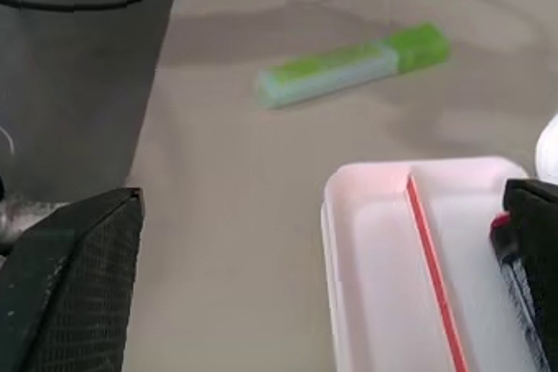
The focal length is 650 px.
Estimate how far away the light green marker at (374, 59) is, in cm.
38.2
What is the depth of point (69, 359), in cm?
6.9
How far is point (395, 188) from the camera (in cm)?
28.3
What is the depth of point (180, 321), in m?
0.251
